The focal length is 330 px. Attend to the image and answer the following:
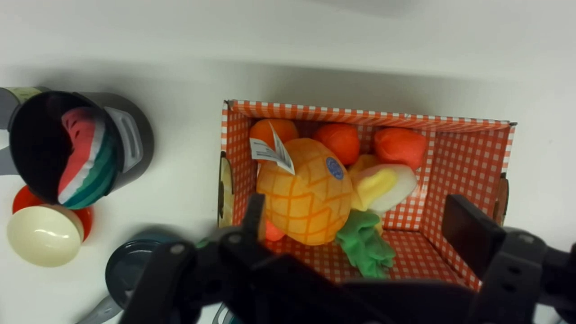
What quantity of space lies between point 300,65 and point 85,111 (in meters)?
0.234

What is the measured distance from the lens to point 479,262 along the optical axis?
0.130m

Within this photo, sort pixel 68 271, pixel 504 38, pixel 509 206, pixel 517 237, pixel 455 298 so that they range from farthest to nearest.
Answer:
pixel 68 271, pixel 509 206, pixel 504 38, pixel 517 237, pixel 455 298

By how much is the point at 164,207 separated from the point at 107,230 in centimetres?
8.3

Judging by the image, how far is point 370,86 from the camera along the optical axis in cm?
38.2

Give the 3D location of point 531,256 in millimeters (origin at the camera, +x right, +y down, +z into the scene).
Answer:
(76, 29, 104)

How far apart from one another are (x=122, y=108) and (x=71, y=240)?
0.182 m

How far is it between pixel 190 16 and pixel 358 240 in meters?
0.299

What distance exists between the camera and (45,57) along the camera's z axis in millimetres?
379

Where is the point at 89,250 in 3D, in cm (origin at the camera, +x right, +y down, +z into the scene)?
(-26.3, 11.5, 43.5)

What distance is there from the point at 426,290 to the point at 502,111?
374 millimetres

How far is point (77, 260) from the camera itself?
1.439ft

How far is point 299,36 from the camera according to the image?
0.371 m

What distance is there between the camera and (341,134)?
34.5 centimetres

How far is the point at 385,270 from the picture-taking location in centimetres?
34.6

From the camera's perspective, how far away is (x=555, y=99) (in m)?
0.383

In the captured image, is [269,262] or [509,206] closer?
[269,262]

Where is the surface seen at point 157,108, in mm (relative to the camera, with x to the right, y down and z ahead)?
(-156, -65, 390)

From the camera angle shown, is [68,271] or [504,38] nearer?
[504,38]

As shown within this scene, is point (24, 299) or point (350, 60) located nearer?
point (350, 60)

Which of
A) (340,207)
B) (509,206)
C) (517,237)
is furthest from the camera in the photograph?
(509,206)

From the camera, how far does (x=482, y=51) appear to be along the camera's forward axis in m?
0.372

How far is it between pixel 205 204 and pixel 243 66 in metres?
0.176
